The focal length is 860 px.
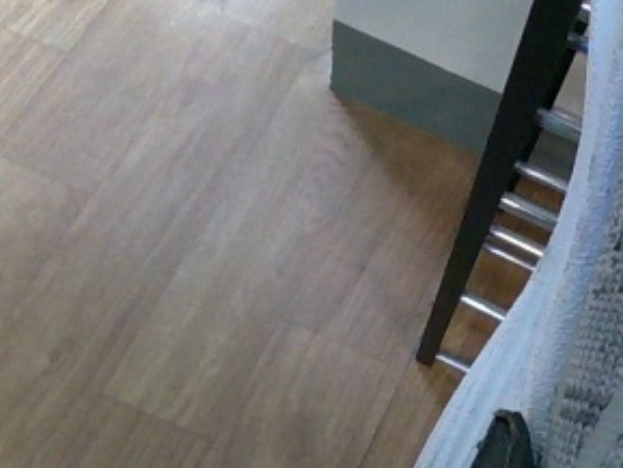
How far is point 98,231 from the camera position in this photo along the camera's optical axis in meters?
0.758

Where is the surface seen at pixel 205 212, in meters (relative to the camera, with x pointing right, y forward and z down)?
(-0.087, 0.763, -0.018)

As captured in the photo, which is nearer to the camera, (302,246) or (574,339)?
(574,339)

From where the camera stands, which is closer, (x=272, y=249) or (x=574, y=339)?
(x=574, y=339)

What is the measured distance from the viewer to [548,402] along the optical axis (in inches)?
3.36

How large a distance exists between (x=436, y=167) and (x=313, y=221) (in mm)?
122

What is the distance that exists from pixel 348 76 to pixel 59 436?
37.9 centimetres

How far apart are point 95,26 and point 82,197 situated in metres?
0.181

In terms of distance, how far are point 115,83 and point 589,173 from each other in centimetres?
77.2

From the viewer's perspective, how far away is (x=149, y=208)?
767mm

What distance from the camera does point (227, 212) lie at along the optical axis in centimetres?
76.3

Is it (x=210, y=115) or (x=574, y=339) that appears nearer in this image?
(x=574, y=339)

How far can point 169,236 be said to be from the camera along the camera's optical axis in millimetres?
755

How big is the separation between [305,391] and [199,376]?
84 mm

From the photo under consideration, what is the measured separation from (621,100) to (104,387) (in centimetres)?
65.3

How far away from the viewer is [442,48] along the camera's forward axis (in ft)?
2.182

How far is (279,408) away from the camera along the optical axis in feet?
2.251

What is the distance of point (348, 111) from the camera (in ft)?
2.641

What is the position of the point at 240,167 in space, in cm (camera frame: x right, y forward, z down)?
(-6.0, 78.2, -5.8)

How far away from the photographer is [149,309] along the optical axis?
0.726 meters

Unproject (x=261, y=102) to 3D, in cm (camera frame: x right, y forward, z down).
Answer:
(-4.3, 81.1, -12.0)
